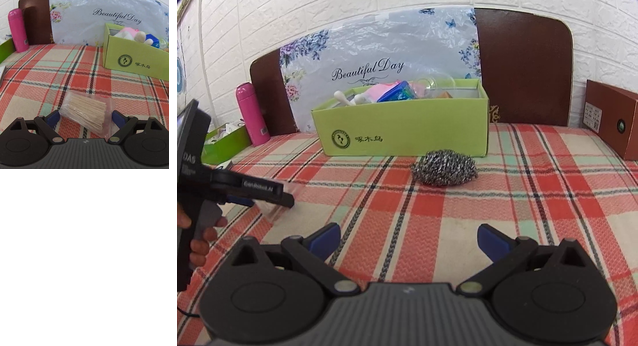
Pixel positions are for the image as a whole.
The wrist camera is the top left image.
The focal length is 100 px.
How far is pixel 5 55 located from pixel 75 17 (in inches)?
12.49

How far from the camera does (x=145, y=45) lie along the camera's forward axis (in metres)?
0.17

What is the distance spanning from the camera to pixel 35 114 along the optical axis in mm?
149

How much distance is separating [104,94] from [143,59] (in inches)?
5.16

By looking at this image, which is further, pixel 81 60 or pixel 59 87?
pixel 81 60

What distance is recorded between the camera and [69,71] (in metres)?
0.23

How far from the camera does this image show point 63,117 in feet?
0.49

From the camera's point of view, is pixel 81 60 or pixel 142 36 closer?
pixel 142 36

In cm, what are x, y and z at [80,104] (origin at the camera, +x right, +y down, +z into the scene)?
(-0.6, 3.2, 15.4)

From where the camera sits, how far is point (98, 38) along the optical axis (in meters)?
0.33

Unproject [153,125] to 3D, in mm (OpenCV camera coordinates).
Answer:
(70, 41, 72)

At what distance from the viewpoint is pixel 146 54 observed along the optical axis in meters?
0.18

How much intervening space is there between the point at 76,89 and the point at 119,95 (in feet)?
0.28

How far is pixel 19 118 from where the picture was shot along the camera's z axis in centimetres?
8.1

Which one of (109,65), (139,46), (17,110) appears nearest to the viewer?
(17,110)

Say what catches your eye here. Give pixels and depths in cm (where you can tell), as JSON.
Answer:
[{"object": "plush toy", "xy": [132, 34]}, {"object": "pink bottle", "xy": [18, 30], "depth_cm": 27.0}]

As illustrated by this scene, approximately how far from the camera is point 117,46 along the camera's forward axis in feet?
0.62

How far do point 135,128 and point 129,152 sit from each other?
0.153 feet
